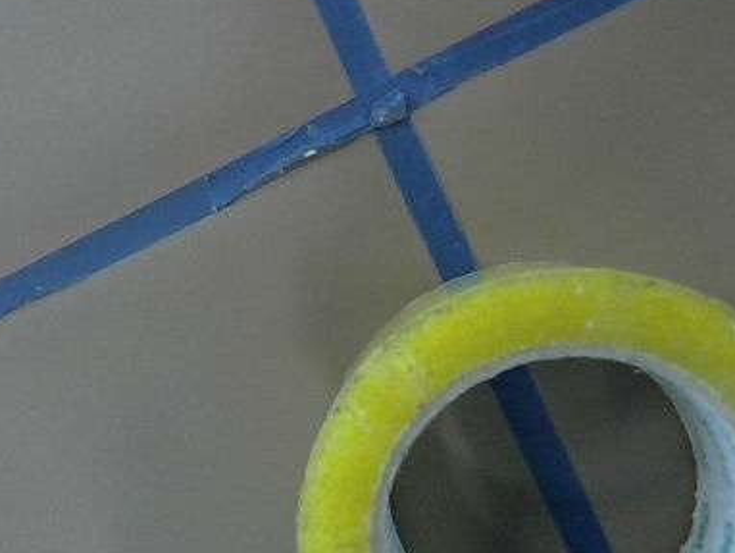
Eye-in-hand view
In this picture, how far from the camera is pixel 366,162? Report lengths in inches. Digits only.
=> 8.8
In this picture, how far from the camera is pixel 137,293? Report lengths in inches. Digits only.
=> 9.0
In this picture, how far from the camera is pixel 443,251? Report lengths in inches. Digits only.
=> 8.8
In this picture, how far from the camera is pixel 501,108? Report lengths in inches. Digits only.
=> 8.7
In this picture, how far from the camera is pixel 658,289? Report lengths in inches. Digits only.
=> 6.9
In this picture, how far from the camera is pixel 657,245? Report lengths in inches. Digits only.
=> 8.7
